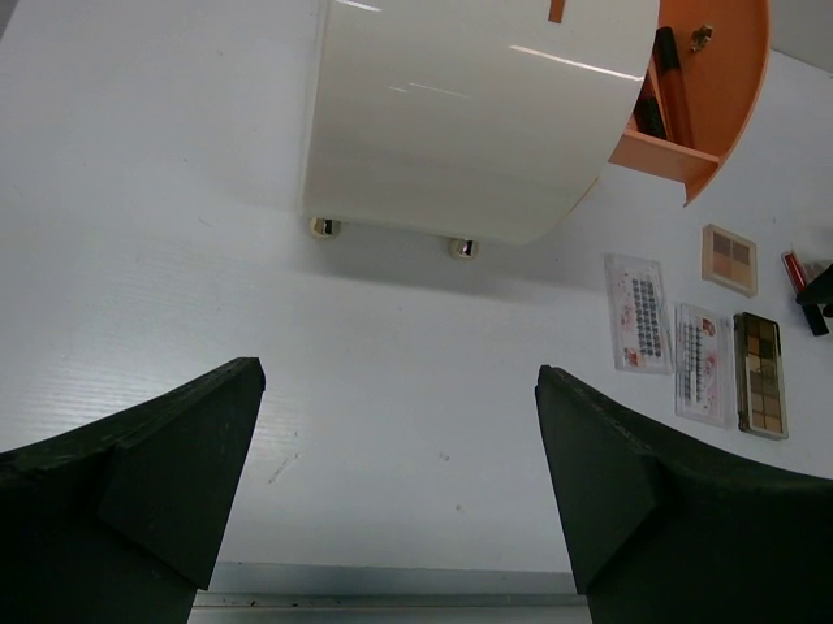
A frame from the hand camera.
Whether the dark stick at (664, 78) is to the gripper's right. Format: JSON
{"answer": true}

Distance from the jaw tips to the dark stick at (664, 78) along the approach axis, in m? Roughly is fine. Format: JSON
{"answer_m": 0.26}

